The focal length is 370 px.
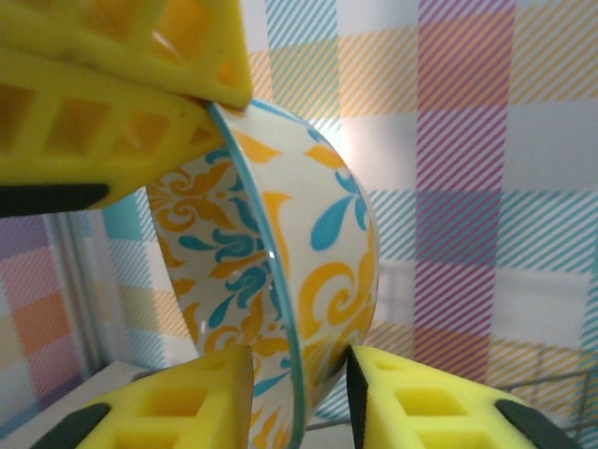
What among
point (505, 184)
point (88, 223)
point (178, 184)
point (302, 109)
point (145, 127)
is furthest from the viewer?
point (88, 223)

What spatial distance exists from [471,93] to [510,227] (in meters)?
0.150

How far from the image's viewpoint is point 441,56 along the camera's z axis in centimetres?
37.9

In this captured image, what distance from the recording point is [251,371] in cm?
9.0

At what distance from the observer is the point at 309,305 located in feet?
0.232

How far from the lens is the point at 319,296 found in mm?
74

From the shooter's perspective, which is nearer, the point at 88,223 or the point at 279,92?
the point at 279,92

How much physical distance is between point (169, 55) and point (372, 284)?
0.073m

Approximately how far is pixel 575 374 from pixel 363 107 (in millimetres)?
385

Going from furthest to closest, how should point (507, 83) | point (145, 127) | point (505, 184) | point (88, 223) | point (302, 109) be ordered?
point (88, 223)
point (302, 109)
point (505, 184)
point (507, 83)
point (145, 127)

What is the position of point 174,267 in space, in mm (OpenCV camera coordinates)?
(-56, 20, 171)

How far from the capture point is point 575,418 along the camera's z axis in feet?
1.381

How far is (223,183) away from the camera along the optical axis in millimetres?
155

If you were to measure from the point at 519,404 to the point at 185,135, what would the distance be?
0.076 m

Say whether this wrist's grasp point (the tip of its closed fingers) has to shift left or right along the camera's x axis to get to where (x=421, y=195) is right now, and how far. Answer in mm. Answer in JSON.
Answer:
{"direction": "right", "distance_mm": 146}

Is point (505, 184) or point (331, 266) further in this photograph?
point (505, 184)

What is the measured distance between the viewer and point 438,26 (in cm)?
37.3

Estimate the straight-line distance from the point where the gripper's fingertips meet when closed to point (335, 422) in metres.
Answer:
0.513

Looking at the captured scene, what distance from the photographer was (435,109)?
1.294ft

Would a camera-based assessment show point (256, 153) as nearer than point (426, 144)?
Yes

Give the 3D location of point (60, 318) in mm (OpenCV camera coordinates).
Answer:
(-435, 172, 676)

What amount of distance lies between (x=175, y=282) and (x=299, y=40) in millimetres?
361

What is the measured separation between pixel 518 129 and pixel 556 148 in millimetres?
40

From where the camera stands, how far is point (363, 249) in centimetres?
9.2

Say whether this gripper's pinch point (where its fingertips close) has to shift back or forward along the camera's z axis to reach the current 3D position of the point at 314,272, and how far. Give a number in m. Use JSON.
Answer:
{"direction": "back", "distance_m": 0.020}

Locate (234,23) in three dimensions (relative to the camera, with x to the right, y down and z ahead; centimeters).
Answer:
(-1.0, -3.3, 6.0)

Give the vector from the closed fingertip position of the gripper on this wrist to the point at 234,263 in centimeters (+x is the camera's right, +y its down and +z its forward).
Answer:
(-3.0, -1.8, 8.0)
